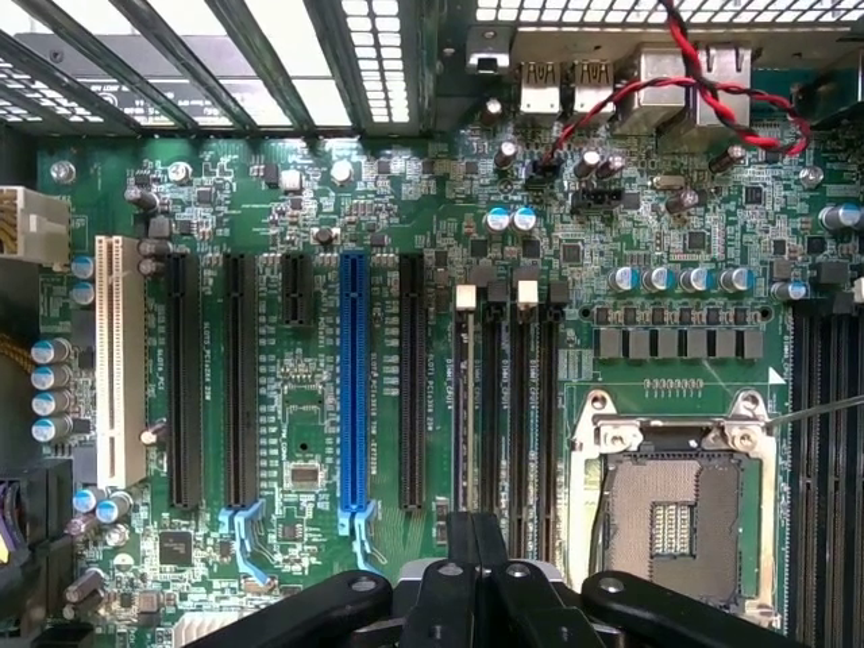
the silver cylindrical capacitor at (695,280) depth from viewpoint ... 186 mm.
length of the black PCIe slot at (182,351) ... 88 mm.
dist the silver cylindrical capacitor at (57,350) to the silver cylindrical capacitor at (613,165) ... 205 mm.
